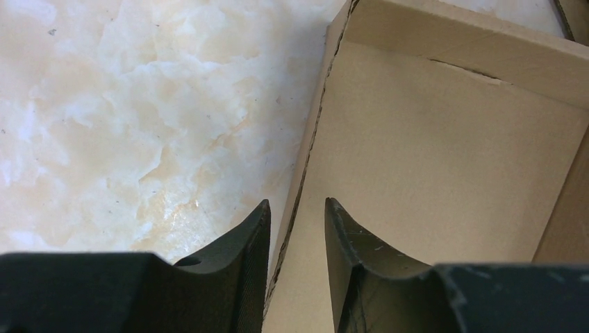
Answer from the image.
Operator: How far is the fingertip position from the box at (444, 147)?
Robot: 0.106 metres.
